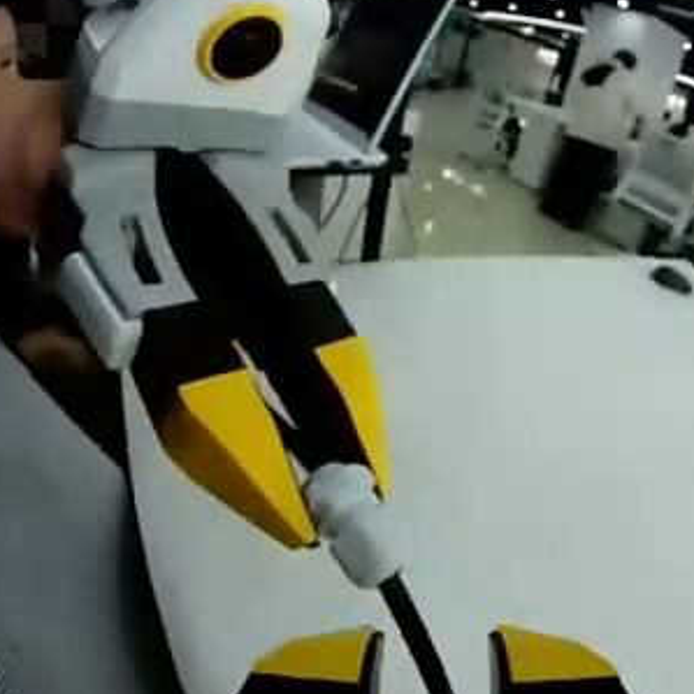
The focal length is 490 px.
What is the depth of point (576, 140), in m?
3.087
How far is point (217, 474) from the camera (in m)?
0.110
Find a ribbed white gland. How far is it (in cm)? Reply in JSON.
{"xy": [347, 523], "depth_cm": 11.6}
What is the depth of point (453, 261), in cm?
72.3
